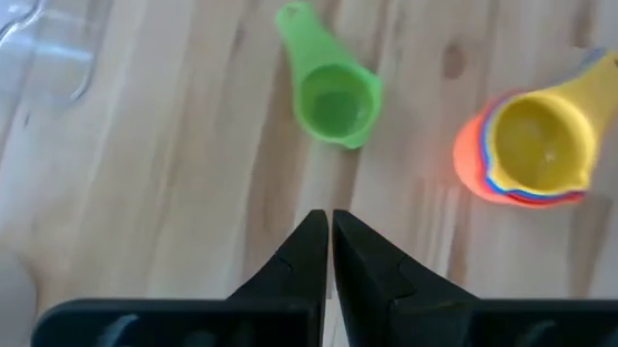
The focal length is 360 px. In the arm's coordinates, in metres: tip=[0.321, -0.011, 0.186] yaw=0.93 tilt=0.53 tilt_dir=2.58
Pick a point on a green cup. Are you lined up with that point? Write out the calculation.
Green cup: at (332, 95)
Where the gripper would land: (322, 228)
Gap right in the picture ≈ 0.009 m
Gap up in the picture ≈ 0.113 m
Picture right, in the arm's axes = (cos(yaw), sin(yaw)) = (cos(0.93), sin(0.93)) = (0.598, 0.802)
Picture up, in the arm's axes = (-sin(yaw), cos(yaw)) = (-0.802, 0.598)
Move = gap right × picture right + gap up × picture up = 0.009 × (0.598, 0.802) + 0.113 × (-0.802, 0.598) = (-0.085, 0.075) m
Goal = tip + move = (0.321, -0.011) + (-0.085, 0.075) = (0.236, 0.064) m
Length of the move = √((-0.085)² + 0.075²) = 0.113 m
Lined up (within 0.02 m)? 0.113 ≥ 0.02, so no
